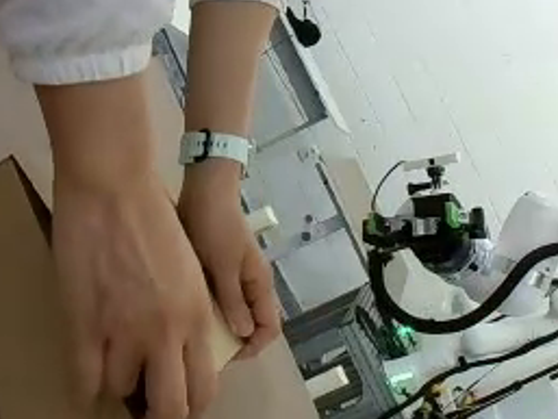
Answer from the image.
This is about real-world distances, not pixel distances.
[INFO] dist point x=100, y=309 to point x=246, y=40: 35 cm
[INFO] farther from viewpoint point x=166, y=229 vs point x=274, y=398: point x=274, y=398
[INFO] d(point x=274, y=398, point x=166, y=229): 61 cm
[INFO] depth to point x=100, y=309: 42 cm
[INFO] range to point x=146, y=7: 40 cm
